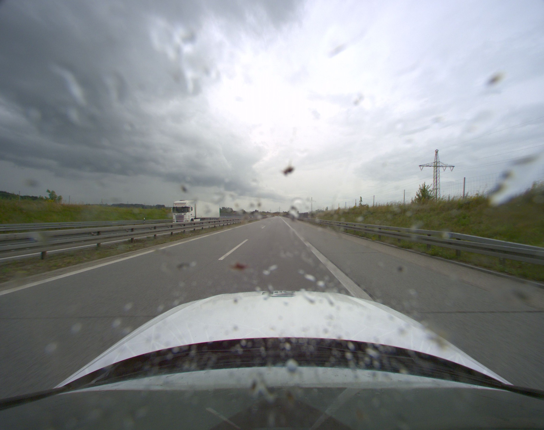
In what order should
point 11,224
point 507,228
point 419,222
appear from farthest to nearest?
point 11,224
point 419,222
point 507,228

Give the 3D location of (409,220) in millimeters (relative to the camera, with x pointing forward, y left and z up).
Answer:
(12974, -8505, -443)

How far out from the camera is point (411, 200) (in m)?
15.5

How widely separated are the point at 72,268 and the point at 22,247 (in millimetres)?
1314

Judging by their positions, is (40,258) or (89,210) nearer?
(40,258)

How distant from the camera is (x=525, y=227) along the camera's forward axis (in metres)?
6.79

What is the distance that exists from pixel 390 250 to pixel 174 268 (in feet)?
27.3

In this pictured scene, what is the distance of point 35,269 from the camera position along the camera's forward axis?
228 inches

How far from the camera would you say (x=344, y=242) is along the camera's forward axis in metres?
11.1

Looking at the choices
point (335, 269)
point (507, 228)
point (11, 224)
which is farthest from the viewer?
point (11, 224)

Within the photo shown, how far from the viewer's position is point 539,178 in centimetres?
838

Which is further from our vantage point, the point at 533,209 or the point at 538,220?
the point at 533,209

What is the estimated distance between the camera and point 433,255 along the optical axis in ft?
24.5

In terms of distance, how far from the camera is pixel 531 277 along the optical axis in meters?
4.73

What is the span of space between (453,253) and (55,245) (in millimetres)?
13508

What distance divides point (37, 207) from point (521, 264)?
36.2 metres

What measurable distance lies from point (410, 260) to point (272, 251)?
4.86 metres

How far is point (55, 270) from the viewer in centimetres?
590

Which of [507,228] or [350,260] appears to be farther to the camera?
[507,228]

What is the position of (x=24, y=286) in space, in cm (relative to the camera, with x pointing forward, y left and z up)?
(458, 566, -162)

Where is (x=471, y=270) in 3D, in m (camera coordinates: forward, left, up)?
(5.52, -5.31, -1.53)

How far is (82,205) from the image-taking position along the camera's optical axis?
88.5 feet

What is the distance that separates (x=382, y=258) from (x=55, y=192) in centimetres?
4596
